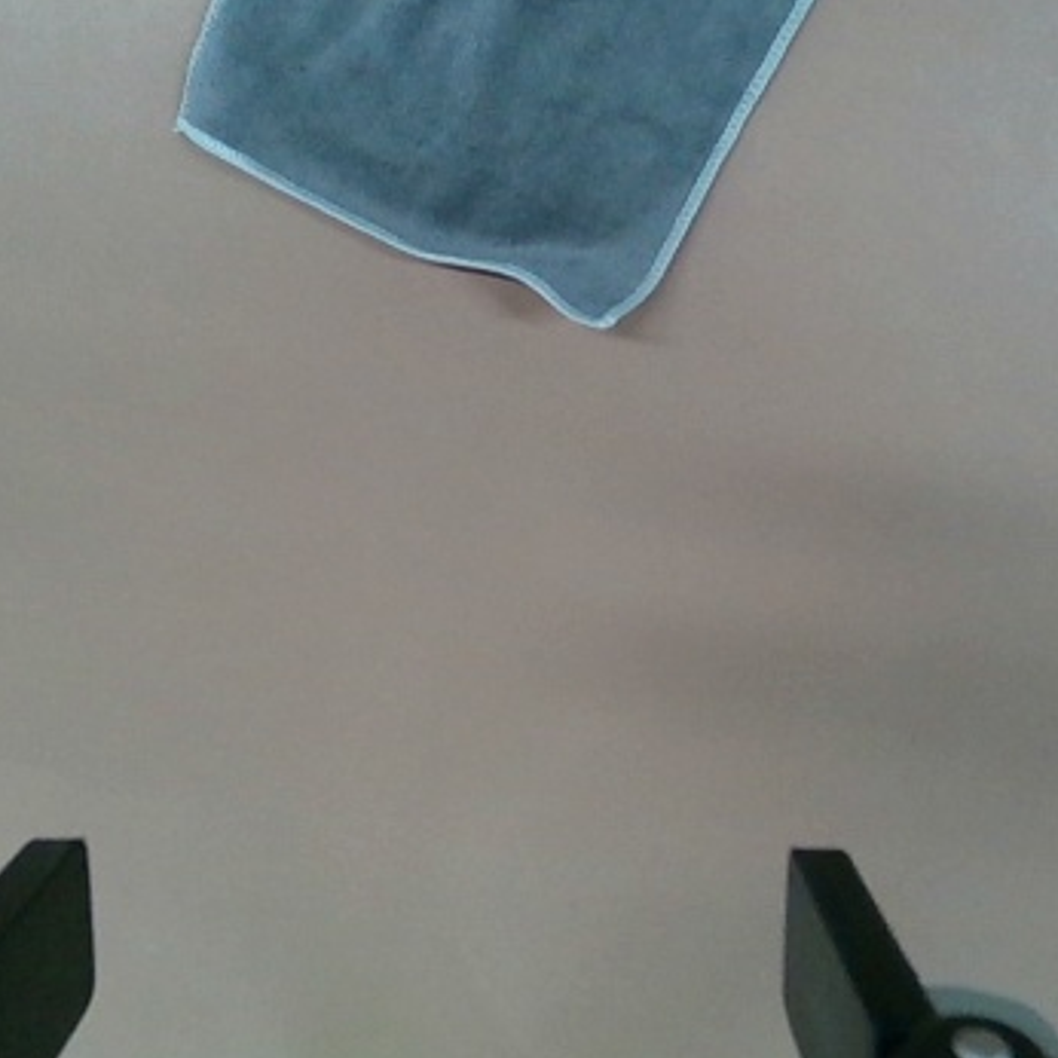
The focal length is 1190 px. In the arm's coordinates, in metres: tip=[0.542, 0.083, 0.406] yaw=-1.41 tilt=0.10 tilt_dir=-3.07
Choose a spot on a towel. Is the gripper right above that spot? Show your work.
Towel: at (527, 65)
Going straight down, the gripper lands at: (503, 383)
Offset right in the image ≈ 0.012 m
Offset up in the image ≈ 0.143 m
Image right, in the arm's axes = (cos(yaw), sin(yaw)) = (cos(-1.41), sin(-1.41)) = (0.160, -0.987)
Image up, in the arm's axes = (-sin(yaw), cos(yaw)) = (0.987, 0.160)
Move = offset right × image right + offset up × image up = 0.012 × (0.160, -0.987) + 0.143 × (0.987, 0.160) = (0.143, 0.011) m
New position = tip + move = (0.542, 0.083) + (0.143, 0.011) = (0.685, 0.094) m
Distance to move = √(0.143² + 0.011²) = 0.143 m
Lined up (within 0.02 m)? 0.143 ≥ 0.02, so no
